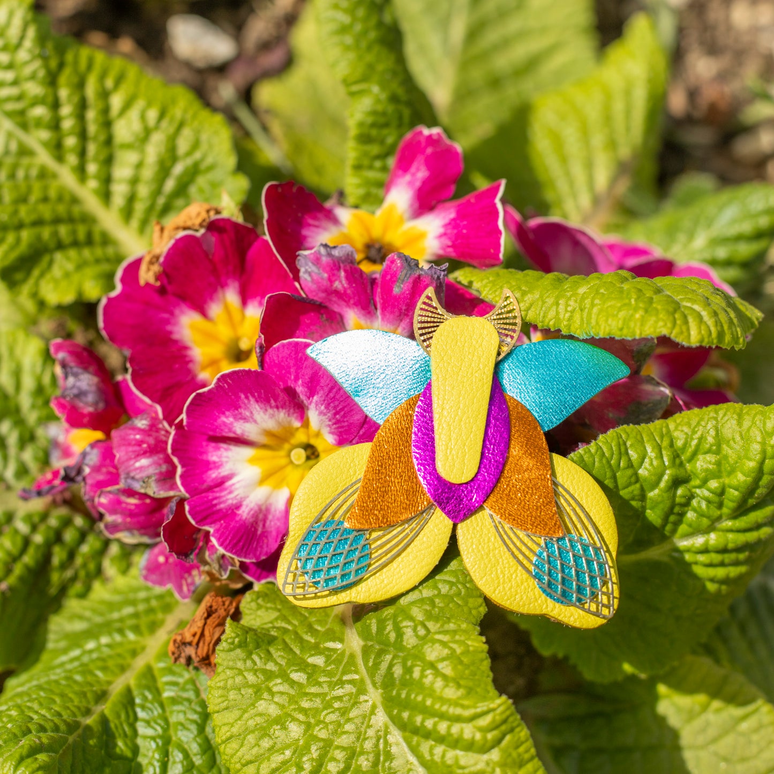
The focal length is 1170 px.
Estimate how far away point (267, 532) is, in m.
0.233
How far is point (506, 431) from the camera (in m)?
0.219
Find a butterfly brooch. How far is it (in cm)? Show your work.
Position in the image: (457, 471)
Endpoints: (292, 505), (627, 372)
Apparent span = sqrt((627 - 292)**2 + (505 - 372)**2) = 360 px
Real span ~ 6.7 cm
Distance = focal length * real span / apparent span = 1170 * 6.7 / 360 = 21.8 cm
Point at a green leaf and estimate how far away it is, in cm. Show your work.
Position in the image: (623, 306)
Endpoints: (453, 276), (756, 322)
Apparent span = sqrt((756 - 453)**2 + (322 - 276)**2) = 306 px
Real span ~ 5.7 cm
Distance = focal length * real span / apparent span = 1170 * 5.7 / 306 = 21.8 cm
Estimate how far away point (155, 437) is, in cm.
24.9
